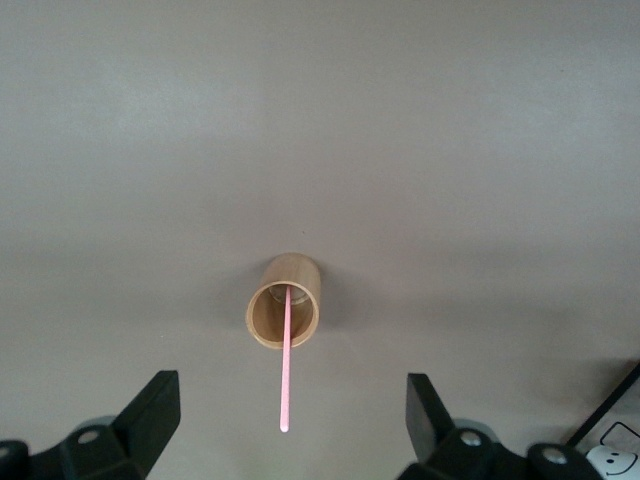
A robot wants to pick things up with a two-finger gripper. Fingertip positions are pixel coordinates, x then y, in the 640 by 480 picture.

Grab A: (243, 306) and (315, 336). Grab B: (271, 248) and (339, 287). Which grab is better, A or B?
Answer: A

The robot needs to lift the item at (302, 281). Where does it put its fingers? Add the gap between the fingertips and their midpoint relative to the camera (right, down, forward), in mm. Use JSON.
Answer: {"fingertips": [[241, 311], [316, 337]], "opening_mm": 90, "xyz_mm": [-50, 95, 442]}

